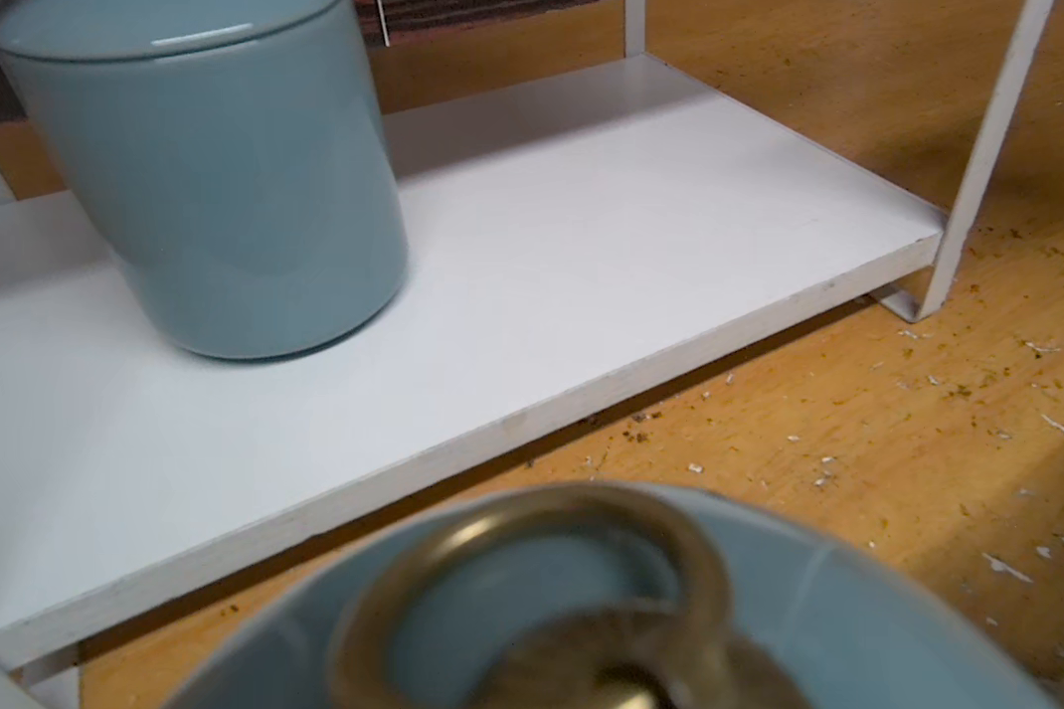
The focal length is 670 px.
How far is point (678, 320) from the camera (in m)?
0.189
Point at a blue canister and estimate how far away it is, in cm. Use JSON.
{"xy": [170, 27], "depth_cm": 12.8}
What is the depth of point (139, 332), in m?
0.189
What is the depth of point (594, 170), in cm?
25.1
